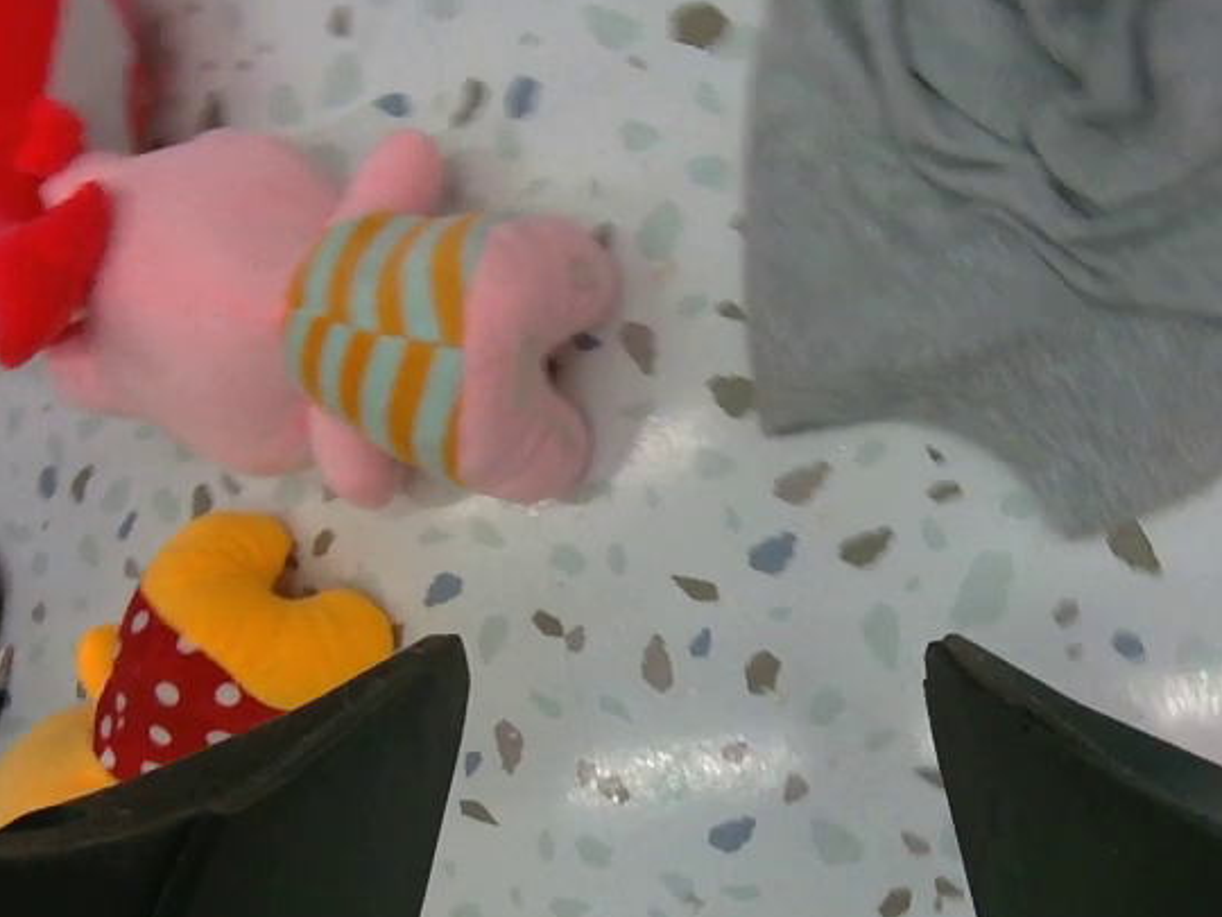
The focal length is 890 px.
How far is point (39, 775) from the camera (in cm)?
33.1
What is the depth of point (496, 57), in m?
0.33
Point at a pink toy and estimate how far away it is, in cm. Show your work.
Position in the image: (288, 320)
Endpoints: (87, 315), (601, 321)
Apparent span = √((601 - 87)² + (321 - 315)²) = 514 px
Physical span ≈ 16.8 cm
Distance from the camera = focal length × physical span / apparent span = 890 × 16.8 / 514 = 29.1 cm
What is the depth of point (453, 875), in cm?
36.1
